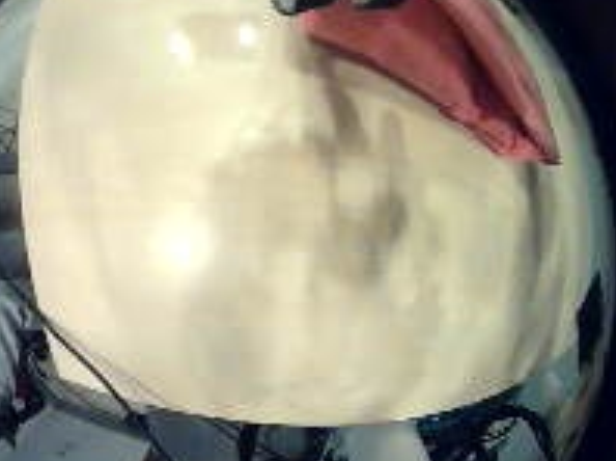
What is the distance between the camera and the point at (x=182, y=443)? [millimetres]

328 mm.

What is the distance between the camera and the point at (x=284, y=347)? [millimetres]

184 mm.

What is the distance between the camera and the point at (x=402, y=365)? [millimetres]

211 mm.

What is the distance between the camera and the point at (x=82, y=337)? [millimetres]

142 mm.

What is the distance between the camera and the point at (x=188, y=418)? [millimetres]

322 mm.

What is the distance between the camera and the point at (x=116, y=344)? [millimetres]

152 mm.

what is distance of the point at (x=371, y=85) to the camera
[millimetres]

Looks like 176 mm.

